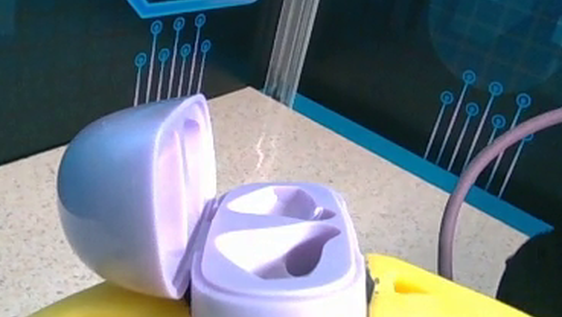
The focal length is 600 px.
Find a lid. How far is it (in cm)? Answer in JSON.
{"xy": [137, 176], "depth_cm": 6.3}
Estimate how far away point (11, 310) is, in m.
0.449
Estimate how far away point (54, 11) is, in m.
0.593
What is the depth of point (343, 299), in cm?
6.2
